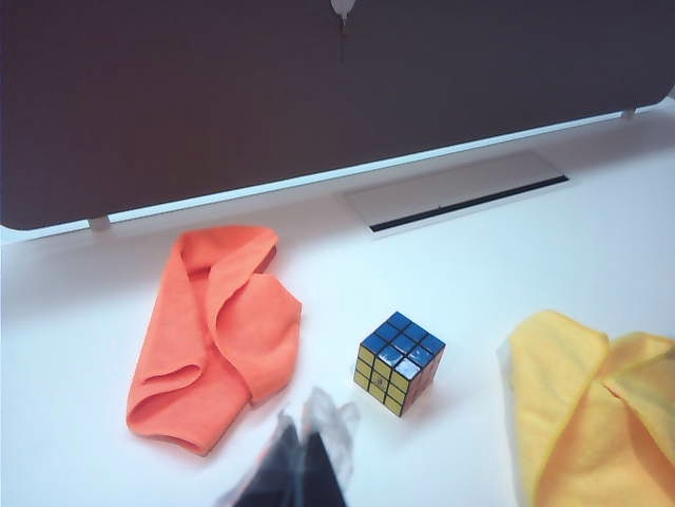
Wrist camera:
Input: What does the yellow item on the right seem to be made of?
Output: Soft fabric
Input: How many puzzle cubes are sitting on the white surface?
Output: One
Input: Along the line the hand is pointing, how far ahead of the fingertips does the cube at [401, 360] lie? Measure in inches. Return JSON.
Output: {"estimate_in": 10.1}
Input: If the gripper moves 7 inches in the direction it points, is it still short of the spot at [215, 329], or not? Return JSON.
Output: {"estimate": true}
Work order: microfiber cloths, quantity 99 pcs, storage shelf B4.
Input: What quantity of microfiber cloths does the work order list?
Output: 99 pcs
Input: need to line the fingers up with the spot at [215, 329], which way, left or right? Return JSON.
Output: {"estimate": "left"}
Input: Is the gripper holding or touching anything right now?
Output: The gripper doesn't appear to be holding anything.
